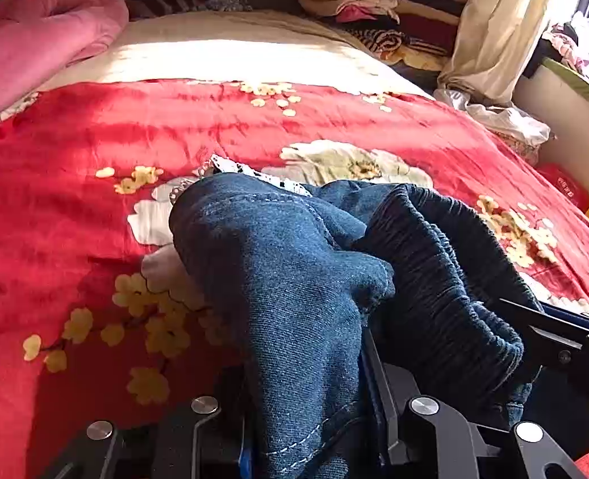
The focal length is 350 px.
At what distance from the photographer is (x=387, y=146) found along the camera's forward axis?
0.40 m

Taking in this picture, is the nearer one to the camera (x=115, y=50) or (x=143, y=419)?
(x=143, y=419)

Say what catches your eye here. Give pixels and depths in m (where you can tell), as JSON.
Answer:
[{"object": "bed", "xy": [1, 246]}, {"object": "pants", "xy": [291, 291], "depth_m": 0.092}]

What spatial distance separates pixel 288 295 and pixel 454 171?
1.192ft

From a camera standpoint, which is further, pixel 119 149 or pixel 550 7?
pixel 550 7

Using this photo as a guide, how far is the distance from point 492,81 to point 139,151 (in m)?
1.57

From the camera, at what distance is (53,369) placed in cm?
14.5

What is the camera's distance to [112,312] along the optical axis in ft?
0.58

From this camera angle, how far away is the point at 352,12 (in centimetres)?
129.7

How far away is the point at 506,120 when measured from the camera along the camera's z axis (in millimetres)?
1159

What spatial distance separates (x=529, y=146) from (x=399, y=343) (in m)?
1.43

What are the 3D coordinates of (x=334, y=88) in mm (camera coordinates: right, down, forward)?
(62, -244, 528)

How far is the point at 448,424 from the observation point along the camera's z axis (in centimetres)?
6.4

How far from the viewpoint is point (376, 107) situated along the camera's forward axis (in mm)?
501

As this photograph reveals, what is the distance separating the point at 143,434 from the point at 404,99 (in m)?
0.63

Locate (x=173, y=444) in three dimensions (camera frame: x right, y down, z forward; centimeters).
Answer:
(-2.6, 4.2, 6.1)

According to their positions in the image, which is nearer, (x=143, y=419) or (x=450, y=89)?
(x=143, y=419)

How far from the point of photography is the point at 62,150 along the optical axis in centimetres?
29.0
